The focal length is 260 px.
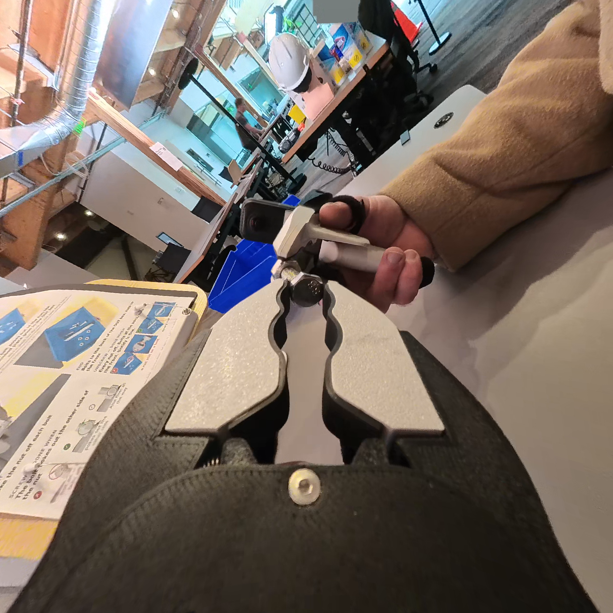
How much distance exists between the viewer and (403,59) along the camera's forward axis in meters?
1.73

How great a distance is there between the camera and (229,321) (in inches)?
3.84

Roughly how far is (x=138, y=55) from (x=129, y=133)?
93.0 centimetres

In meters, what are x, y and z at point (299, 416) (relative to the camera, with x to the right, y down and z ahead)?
(-0.010, 0.151, 0.359)

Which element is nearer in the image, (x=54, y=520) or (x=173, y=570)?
(x=173, y=570)

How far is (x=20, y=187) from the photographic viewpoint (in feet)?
13.77

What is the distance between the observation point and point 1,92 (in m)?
2.77

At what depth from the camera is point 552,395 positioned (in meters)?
0.19

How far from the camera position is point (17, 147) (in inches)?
110.95

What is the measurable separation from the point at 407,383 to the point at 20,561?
10.523ft

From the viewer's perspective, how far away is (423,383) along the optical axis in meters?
0.07

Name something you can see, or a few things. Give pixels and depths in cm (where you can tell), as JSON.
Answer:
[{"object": "silver bolt", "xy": [306, 292], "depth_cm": 12.9}, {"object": "blue bin", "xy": [245, 273]}, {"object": "wooden board", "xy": [22, 537], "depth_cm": 23.4}, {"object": "grey table", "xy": [535, 364], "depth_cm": 20.3}]

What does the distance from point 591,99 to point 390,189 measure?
161 millimetres

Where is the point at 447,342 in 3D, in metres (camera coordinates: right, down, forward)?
(0.141, 0.036, 0.262)

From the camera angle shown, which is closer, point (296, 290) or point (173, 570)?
point (173, 570)

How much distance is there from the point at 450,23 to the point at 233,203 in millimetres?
3315

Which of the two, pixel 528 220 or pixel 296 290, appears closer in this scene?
pixel 296 290

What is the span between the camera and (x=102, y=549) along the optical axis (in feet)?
0.14
